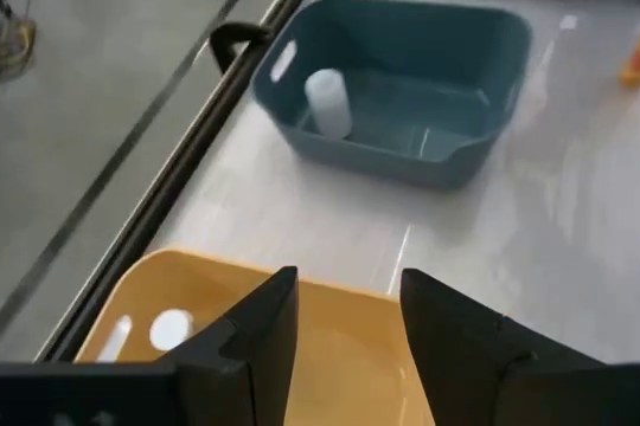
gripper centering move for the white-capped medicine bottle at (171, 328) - left: 104 millimeters, then down: 96 millimeters
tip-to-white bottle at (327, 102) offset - left: 1 millimeter, then up: 35 millimeters, then forward: 252 millimeters
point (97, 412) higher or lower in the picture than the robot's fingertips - lower
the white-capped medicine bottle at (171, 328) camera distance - 245 millimeters
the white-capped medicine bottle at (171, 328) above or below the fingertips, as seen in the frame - below
